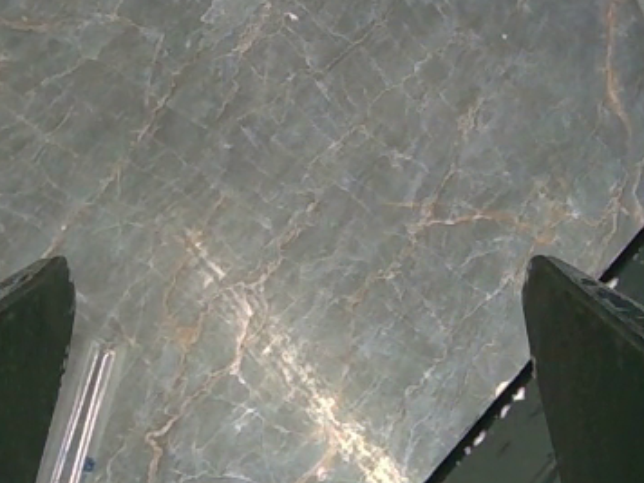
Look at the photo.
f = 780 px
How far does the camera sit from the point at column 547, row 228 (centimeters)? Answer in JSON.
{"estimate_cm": 44.3}
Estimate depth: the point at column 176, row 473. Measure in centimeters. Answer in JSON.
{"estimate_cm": 35.2}
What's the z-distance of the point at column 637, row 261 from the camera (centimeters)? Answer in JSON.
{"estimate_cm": 46.7}
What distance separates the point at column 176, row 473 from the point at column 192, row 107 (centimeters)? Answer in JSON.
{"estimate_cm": 16.6}
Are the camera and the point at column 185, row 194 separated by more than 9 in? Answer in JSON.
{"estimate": true}
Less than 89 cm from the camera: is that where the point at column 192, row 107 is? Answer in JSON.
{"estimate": true}
